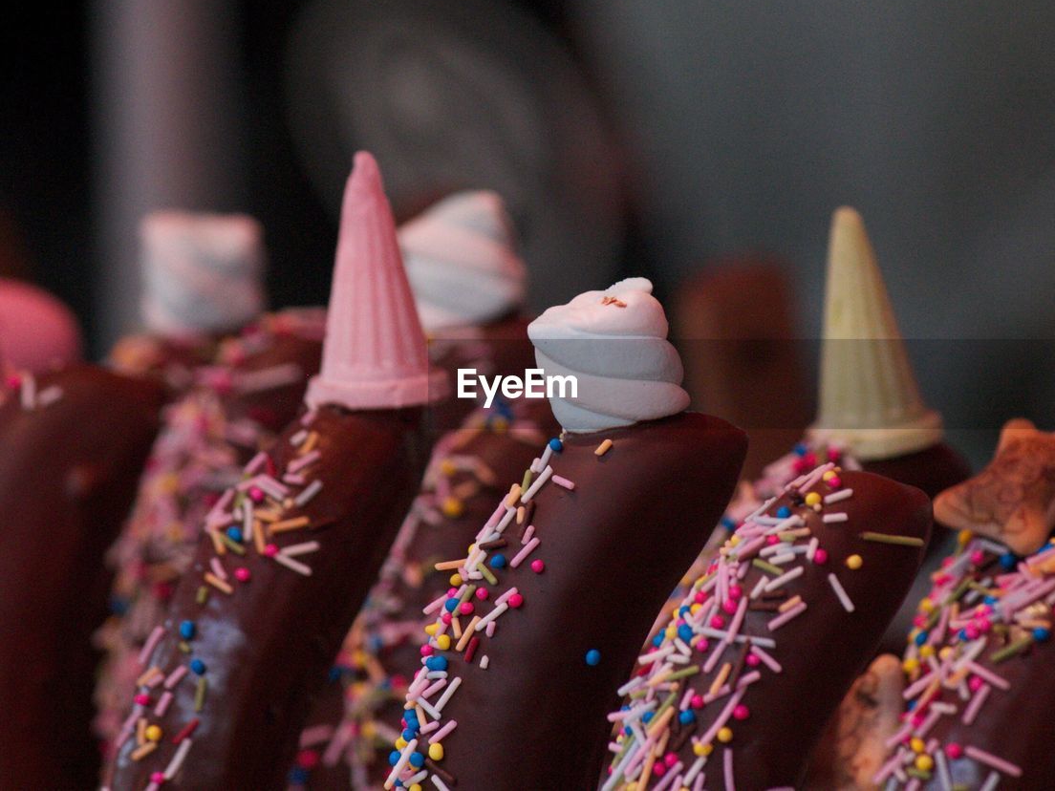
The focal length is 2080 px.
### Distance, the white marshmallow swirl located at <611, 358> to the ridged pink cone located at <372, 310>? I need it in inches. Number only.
2.7

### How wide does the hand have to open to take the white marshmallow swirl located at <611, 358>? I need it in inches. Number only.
0.9

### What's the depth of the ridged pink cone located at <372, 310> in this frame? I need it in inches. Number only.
14.7

